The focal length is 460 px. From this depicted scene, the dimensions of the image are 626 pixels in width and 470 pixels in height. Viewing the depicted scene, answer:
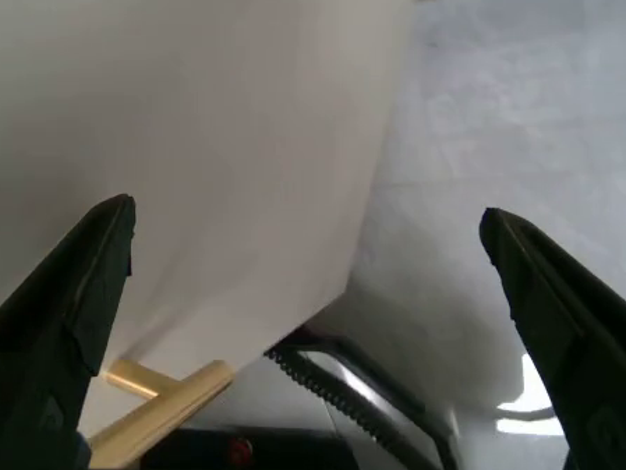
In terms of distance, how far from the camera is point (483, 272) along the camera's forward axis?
0.697m

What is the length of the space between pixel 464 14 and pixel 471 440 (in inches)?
25.10

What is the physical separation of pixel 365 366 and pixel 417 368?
0.228 metres

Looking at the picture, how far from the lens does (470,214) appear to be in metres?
0.700

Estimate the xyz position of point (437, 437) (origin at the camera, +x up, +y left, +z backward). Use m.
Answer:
(-0.220, -0.133, -0.510)

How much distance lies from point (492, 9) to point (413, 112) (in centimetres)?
18.3

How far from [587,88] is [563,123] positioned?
0.181 feet

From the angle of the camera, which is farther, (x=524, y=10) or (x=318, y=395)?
(x=524, y=10)

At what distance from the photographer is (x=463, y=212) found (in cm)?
70.3

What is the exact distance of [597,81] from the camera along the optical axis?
0.661 meters

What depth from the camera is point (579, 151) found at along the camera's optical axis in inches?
26.20

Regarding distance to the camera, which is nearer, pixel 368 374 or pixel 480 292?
pixel 368 374

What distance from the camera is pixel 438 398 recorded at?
0.720 meters

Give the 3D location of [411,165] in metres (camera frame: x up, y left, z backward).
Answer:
(0.108, -0.150, -0.720)

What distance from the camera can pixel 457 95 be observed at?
0.702 meters

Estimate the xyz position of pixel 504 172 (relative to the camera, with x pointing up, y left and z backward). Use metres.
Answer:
(0.092, -0.275, -0.688)

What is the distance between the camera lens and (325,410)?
1.677ft

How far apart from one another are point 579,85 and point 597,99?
0.031 metres

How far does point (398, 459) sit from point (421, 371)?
23.7 centimetres

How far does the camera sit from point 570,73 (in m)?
0.668

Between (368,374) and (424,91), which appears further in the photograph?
(424,91)
